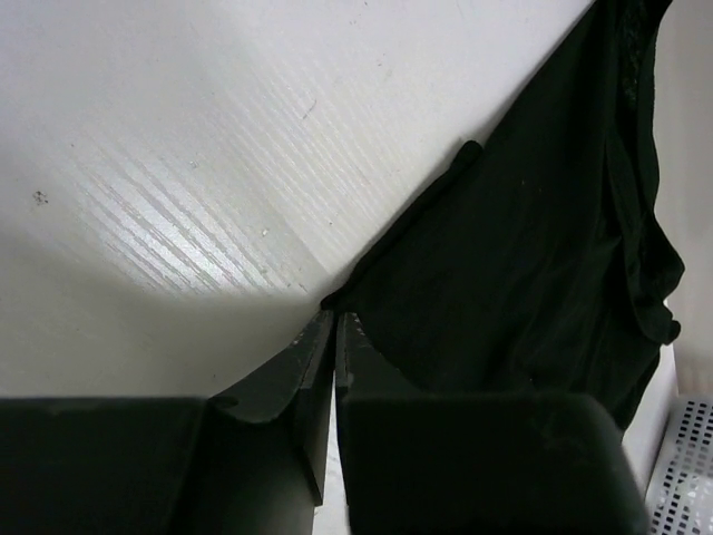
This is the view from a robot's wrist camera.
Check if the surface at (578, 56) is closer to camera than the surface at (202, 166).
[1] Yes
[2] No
[2] No
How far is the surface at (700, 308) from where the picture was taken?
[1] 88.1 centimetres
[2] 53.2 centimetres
[2] 53.2 centimetres
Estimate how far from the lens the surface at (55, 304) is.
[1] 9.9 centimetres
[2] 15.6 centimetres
[1] 9.9 centimetres
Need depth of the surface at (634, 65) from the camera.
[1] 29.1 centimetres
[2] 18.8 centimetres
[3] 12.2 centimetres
[1] 29.1 centimetres
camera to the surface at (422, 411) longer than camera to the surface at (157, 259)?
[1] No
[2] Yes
[1] No
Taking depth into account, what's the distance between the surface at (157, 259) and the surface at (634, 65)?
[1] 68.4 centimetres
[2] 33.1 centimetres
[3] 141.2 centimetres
[2] 33.1 centimetres
